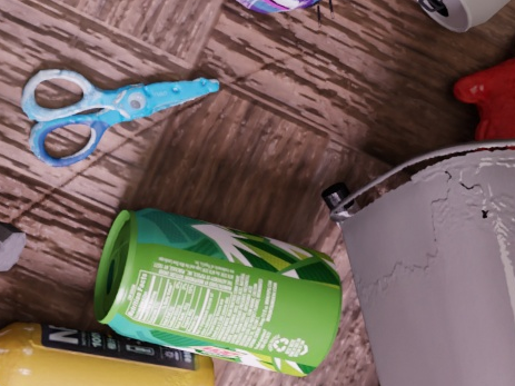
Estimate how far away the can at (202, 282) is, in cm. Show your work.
Endpoints: (99, 262), (341, 318)
Physical size ≈ 16.1 cm
Apparent size = √((341 − 99)² + (318 − 262)²) = 248 px
Focal length ≈ 1020 px
Distance from the camera = focal length × physical size / apparent size = 1020 × 16.1 / 248 = 66.2 cm
